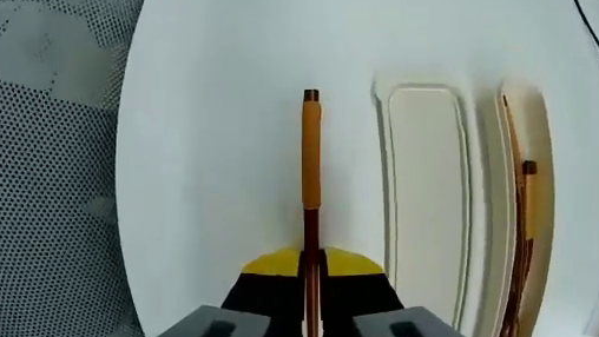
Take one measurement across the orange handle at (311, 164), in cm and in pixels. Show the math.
Real size: about 6.1 cm
Edges: (311, 90), (311, 209)
Size in pixels = 209 - 90 = 119 px
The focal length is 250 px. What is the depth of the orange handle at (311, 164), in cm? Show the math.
Depth = focal length * real size / size in pixels = 250 * 6.1 / 119 = 12.8 cm
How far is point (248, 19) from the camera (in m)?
0.14
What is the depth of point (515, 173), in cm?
12.1
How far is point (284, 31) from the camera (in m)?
0.14
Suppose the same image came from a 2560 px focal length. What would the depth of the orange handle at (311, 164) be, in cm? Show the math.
Depth = focal length * real size / size in pixels = 2560 * 6.1 / 119 = 131.2 cm
